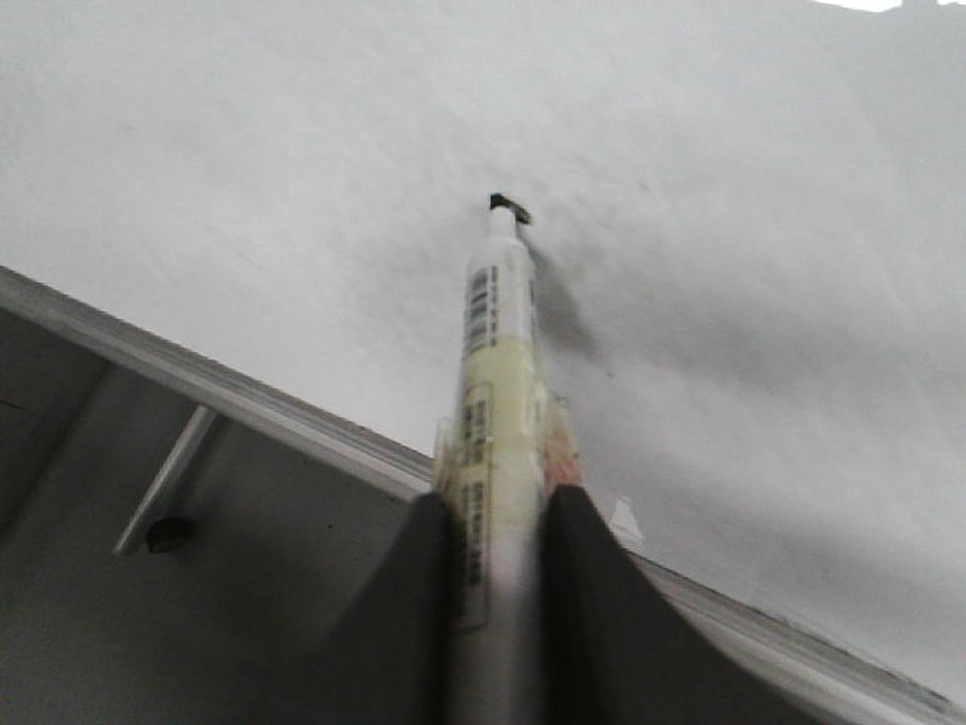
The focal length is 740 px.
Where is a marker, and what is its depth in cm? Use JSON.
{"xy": [504, 452], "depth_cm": 11.2}
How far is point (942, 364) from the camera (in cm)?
14.6
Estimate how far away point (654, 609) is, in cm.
8.0
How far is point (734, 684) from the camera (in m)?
0.07
